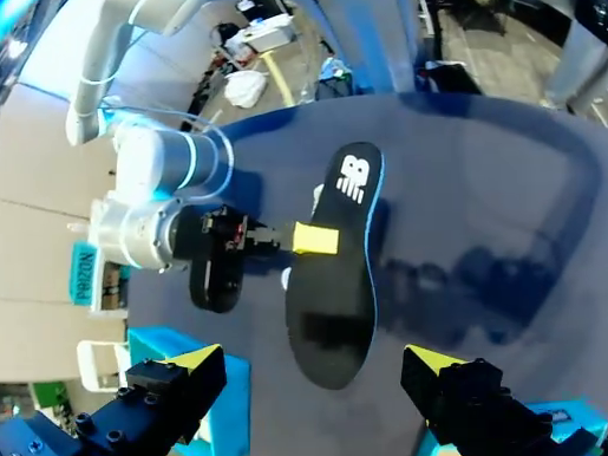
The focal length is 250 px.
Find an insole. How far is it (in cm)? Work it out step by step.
Pixel: (335, 273)
Edges: (292, 262), (370, 267)
Size in pixels = √((370 − 292)² + (267 − 262)²) = 78 px
Real size ≈ 7.5 cm
Distance = focal length × real size / size in pixels = 250 × 7.5 / 78 = 24.0 cm
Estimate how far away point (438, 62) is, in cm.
80.4
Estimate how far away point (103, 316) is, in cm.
122.3
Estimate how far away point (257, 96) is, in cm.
165.8
